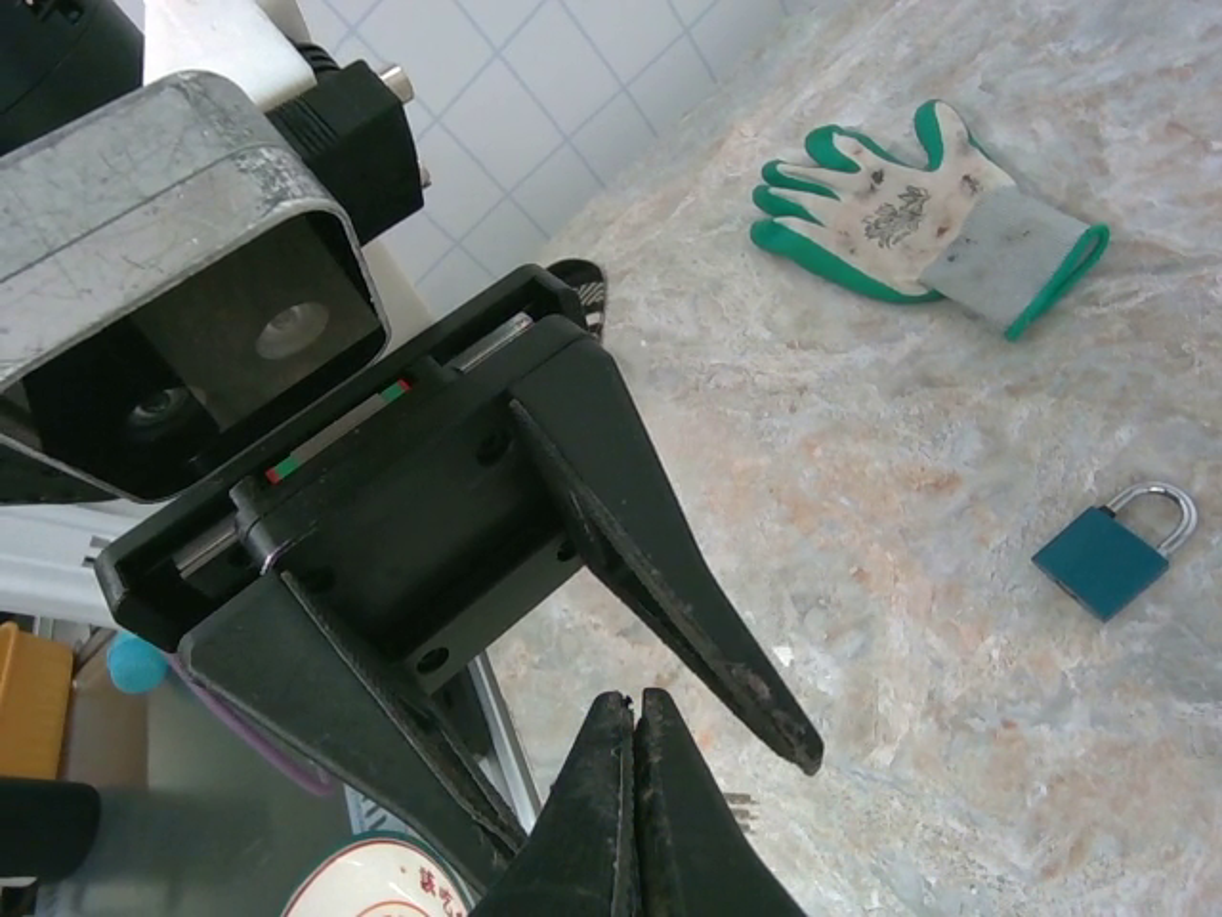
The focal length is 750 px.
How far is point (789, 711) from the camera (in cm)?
11.8
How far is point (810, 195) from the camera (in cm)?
47.7
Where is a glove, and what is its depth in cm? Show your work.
Position in the image: (892, 230)
Edge pixels: (890, 301), (969, 135)
Size in the image = √((969 - 890)² + (301 - 135)²) = 184 px
Real size ≈ 11.2 cm
Distance from the camera = focal length · real size / size in the image = 750 · 11.2 / 184 = 45.7 cm
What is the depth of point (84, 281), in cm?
7.5
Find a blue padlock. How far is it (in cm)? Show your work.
Position in the image: (1096, 558)
Edge pixels: (1066, 592), (1182, 492)
Size in the image = √((1182 - 1066)² + (592 - 492)²) = 153 px
Real size ≈ 6.3 cm
Distance from the camera = focal length · real size / size in the image = 750 · 6.3 / 153 = 30.9 cm
